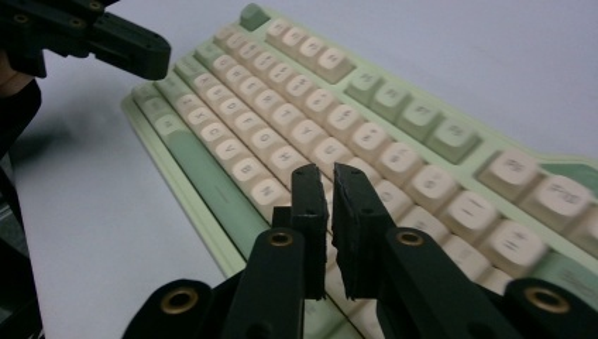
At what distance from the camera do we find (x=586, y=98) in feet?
0.606

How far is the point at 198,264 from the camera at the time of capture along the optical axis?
0.169m

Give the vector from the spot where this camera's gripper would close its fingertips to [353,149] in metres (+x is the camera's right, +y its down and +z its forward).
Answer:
(0.019, -0.017, 0.045)

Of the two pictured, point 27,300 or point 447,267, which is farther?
point 27,300

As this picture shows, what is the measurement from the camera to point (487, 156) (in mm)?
142

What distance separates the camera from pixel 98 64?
312mm

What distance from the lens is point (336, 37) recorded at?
0.869 ft

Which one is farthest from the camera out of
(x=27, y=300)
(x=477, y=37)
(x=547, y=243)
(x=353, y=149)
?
(x=27, y=300)

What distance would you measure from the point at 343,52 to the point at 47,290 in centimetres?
22.4

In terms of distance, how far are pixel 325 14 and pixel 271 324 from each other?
0.978 ft

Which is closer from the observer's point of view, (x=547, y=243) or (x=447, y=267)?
(x=447, y=267)

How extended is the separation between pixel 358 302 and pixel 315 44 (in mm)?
156

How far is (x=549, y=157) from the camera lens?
0.446 ft

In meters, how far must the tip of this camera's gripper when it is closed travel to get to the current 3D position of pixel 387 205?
0.040

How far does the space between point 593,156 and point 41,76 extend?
1.049 ft

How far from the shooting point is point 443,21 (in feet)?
0.822

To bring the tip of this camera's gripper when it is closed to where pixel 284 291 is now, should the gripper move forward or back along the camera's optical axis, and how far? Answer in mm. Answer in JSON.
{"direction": "back", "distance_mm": 62}

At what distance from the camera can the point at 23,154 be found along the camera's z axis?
250 mm

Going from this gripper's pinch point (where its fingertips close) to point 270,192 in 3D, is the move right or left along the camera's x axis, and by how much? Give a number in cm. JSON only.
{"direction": "left", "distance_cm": 2.3}

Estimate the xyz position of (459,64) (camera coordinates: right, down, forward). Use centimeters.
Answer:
(11.6, -7.6, 22.0)

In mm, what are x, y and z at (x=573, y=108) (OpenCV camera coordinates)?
(165, -37, 182)

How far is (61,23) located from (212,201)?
0.403ft

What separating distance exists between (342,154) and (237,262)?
0.072 m

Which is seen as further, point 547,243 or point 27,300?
point 27,300

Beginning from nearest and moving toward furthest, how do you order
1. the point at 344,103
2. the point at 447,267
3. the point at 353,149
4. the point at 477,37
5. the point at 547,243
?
the point at 447,267 < the point at 547,243 < the point at 353,149 < the point at 344,103 < the point at 477,37

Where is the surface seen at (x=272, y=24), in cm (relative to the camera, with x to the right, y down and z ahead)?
(-1.9, -10.5, 22.3)

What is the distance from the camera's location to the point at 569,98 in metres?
0.187
